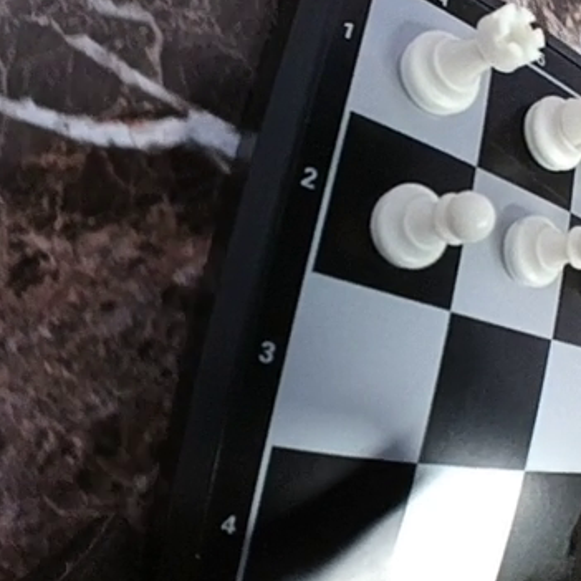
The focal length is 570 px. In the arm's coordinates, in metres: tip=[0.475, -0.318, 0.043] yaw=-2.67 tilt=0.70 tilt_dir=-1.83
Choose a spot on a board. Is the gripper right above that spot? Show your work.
Board: at (396, 437)
Where the gripper would land: (333, 533)
Error right in the picture ~ 0.014 m
Error up in the picture ~ 0.017 m
Picture right, in the arm's axes = (cos(yaw), sin(yaw)) = (cos(-2.67), sin(-2.67)) = (-0.891, -0.454)
Picture up, in the arm's axes = (-sin(yaw), cos(yaw)) = (0.454, -0.891)
Move = error right * picture right + error up * picture up = 0.014 * (-0.891, -0.454) + 0.017 * (0.454, -0.891) = (-0.005, -0.022) m
New position = tip + move = (0.475, -0.318) + (-0.005, -0.022) = (0.470, -0.340) m
Distance to move = sqrt((-0.005)**2 + (-0.022)**2) = 0.023 m
Lined up (within 0.02 m)? 0.023 >= 0.02, so no
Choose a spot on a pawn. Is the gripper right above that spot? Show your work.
Pawn: at (417, 222)
Where the gripper would land: (333, 533)
Error right in the picture ~ 0.017 m
Error up in the picture ~ 0.060 m
Picture right, in the arm's axes = (cos(yaw), sin(yaw)) = (cos(-2.67), sin(-2.67)) = (-0.891, -0.454)
Picture up, in the arm's axes = (-sin(yaw), cos(yaw)) = (0.454, -0.891)
Move = error right * picture right + error up * picture up = 0.017 * (-0.891, -0.454) + 0.060 * (0.454, -0.891) = (0.012, -0.061) m
New position = tip + move = (0.475, -0.318) + (0.012, -0.061) = (0.487, -0.379) m
Distance to move = sqrt(0.012**2 + (-0.061)**2) = 0.062 m
Lined up (within 0.02 m)? 0.062 >= 0.02, so no
